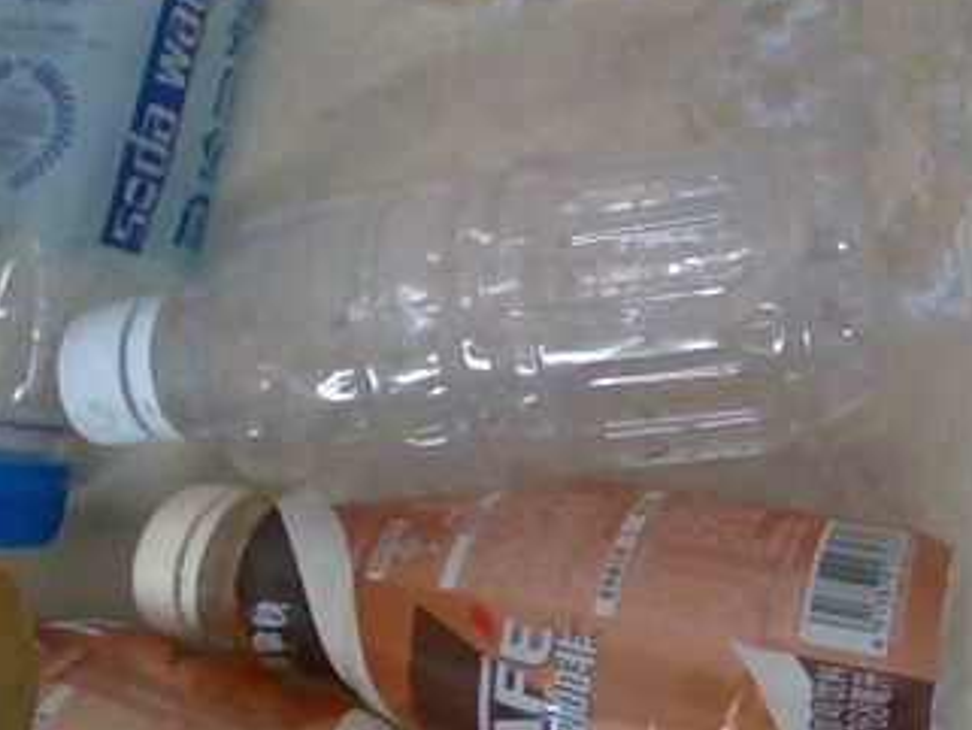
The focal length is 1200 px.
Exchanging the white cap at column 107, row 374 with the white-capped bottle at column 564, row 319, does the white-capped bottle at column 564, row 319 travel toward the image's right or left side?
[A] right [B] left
B
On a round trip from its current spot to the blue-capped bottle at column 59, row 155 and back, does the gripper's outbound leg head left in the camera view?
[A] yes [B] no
A
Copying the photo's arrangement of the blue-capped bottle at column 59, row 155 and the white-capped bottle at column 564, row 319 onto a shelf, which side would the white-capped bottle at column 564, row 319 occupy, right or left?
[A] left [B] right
B
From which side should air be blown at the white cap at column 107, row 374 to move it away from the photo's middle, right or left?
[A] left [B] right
B
